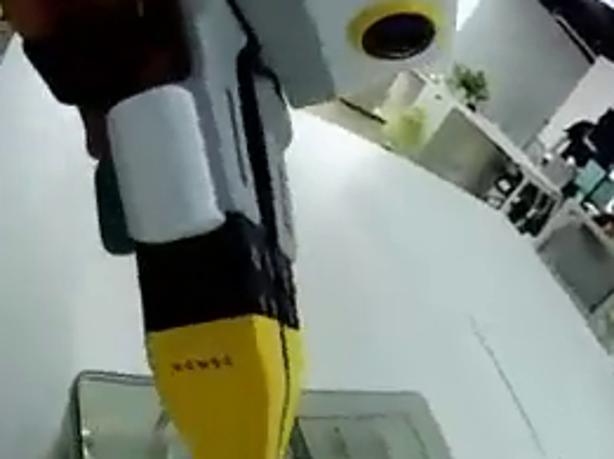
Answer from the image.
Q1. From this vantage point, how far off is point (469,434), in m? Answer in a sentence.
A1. The z-distance from the camera to point (469,434) is 0.412 meters.

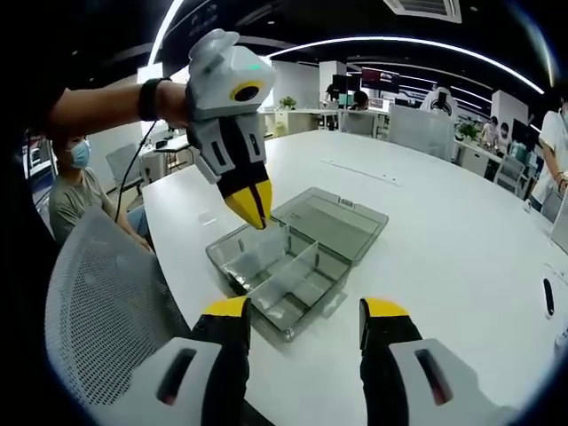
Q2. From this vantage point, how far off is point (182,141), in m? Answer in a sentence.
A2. The z-distance from the camera to point (182,141) is 0.764 meters.

